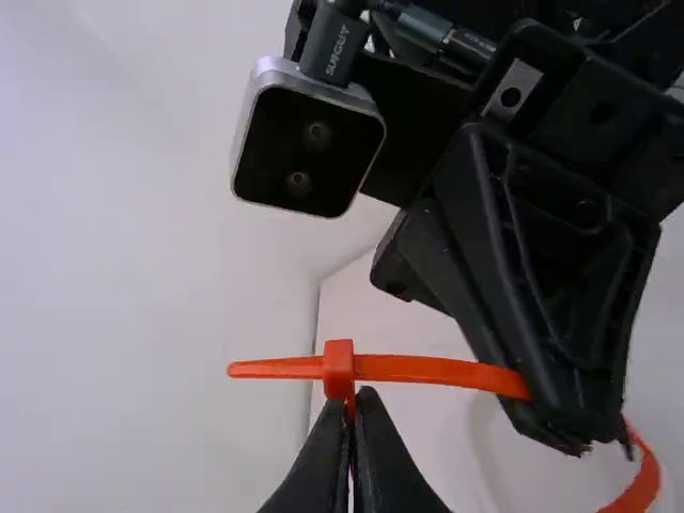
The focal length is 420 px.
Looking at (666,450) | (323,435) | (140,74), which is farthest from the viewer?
(140,74)

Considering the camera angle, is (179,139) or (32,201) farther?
(179,139)

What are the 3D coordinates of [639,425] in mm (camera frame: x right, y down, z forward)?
(263, 151, 376)

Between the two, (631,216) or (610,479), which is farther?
(610,479)

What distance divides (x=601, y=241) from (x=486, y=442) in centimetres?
40.2

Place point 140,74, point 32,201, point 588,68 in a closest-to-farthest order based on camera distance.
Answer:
point 588,68
point 32,201
point 140,74

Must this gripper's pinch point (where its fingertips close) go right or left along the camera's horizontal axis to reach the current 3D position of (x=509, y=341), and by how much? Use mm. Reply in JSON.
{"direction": "right", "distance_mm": 32}

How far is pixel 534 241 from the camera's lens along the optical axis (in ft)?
0.388

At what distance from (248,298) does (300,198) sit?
63.9 centimetres

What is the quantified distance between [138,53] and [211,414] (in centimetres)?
70.0

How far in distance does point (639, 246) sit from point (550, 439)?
0.218 feet

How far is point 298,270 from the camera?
0.990 meters

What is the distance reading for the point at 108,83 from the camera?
2.507 feet

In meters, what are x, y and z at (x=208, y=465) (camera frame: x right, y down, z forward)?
(-0.166, 0.238, 0.482)

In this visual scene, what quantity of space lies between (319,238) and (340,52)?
0.887 metres

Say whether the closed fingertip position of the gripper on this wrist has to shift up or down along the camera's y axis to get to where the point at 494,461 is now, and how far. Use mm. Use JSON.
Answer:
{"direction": "down", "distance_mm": 175}

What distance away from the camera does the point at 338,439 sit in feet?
0.228

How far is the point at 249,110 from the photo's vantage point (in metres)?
0.118

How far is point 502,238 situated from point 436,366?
36 millimetres

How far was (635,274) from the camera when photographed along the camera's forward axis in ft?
0.351

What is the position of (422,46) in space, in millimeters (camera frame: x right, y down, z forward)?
(31, -93, 179)

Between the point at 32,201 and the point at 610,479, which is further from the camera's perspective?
the point at 32,201

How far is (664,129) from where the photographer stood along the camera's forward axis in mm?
113

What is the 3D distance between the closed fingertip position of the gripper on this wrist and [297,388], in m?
0.654

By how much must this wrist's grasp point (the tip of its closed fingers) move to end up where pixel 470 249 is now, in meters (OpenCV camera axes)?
(0.029, -0.037, 0.009)

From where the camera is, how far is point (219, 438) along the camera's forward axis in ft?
1.701

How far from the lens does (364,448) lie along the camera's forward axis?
68mm
